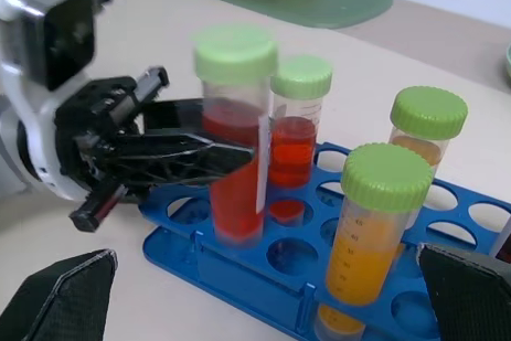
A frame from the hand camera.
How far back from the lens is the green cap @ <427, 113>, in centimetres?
The depth is 20.7 centimetres.
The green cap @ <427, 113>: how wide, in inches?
The green cap @ <427, 113>: about 1.4 inches.
